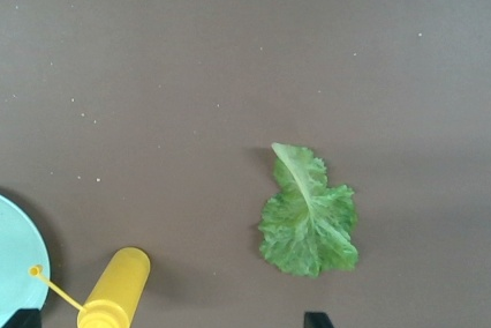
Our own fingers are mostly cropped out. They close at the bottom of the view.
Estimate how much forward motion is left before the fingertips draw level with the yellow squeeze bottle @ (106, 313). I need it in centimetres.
21.6 centimetres
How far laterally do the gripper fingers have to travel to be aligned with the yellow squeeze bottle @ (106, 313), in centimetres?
left 7.4 centimetres
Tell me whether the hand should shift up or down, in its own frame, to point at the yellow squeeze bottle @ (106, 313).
down
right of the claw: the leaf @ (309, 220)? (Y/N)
Y
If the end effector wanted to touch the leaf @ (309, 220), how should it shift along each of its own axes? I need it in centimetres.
right 13.0 centimetres / down 4.8 centimetres / forward 33.3 centimetres
